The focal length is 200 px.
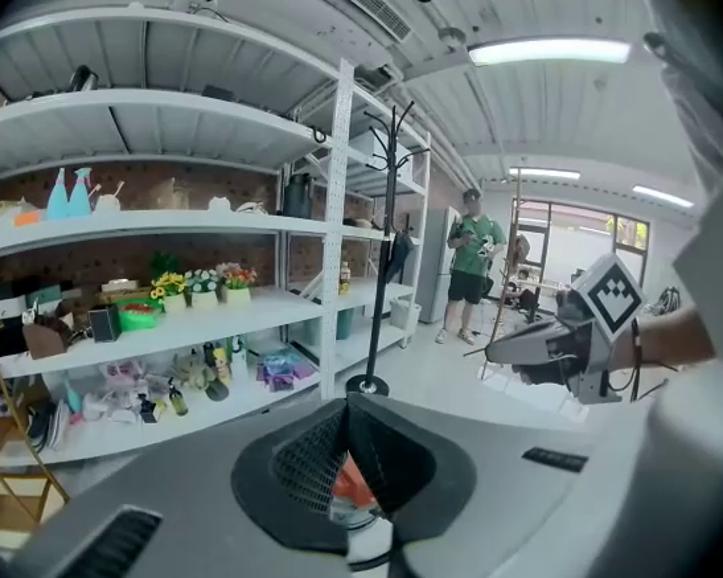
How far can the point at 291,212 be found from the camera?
2.785 ft

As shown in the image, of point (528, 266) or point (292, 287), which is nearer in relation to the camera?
point (292, 287)

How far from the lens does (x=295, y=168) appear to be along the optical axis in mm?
1282

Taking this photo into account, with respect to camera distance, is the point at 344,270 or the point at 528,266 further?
the point at 528,266

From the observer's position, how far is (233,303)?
89.2 cm

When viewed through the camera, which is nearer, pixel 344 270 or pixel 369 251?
pixel 344 270

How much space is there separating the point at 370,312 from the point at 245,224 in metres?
1.816

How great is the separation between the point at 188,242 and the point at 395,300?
69.18 inches

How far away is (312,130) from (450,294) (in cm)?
209.8

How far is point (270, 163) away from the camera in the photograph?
3.486 ft

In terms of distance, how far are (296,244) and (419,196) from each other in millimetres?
2163

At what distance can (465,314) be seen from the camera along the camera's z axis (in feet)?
7.342

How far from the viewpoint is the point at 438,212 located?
2.325 meters

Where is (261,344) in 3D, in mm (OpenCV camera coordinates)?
(-735, 406, 1319)

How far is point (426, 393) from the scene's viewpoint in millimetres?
1288

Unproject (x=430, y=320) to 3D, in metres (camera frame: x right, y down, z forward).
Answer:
(0.914, 0.414, 2.573)

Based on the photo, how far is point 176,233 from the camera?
2.884 feet

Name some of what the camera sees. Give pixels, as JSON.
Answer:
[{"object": "red vacuum", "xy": [350, 487]}]
